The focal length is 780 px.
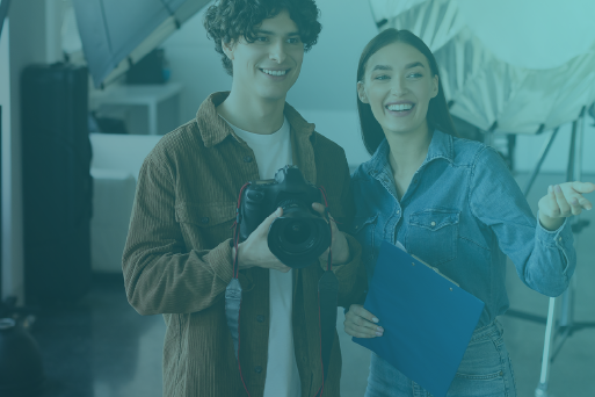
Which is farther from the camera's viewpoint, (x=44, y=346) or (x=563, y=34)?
(x=44, y=346)

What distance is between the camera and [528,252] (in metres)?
1.20

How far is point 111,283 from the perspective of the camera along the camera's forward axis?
4229 millimetres

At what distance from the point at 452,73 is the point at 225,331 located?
129cm

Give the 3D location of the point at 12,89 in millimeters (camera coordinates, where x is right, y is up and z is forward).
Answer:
(-1311, 498, 3545)

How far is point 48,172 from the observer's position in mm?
3687

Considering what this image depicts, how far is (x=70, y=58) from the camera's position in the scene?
219 inches

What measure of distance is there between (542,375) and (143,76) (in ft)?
16.9

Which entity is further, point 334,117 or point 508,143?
point 334,117

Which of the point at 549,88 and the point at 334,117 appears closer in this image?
the point at 549,88

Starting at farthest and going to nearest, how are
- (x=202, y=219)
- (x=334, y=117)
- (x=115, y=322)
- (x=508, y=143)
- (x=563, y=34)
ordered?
(x=334, y=117) → (x=508, y=143) → (x=115, y=322) → (x=563, y=34) → (x=202, y=219)

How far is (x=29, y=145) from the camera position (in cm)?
367

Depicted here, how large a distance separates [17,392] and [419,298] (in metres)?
2.05

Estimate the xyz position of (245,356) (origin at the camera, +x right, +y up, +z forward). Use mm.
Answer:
(-80, -241, 1187)

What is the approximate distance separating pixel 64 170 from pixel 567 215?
9.76 ft

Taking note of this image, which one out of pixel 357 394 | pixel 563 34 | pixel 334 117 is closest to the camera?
pixel 563 34

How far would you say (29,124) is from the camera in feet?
12.0

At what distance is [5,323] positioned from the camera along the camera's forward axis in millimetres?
2873

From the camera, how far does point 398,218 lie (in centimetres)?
130

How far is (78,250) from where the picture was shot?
12.5 feet

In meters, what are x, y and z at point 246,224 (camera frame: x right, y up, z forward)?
(-0.07, -0.04, 1.09)

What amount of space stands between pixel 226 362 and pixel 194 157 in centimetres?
32

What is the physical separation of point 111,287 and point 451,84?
254cm
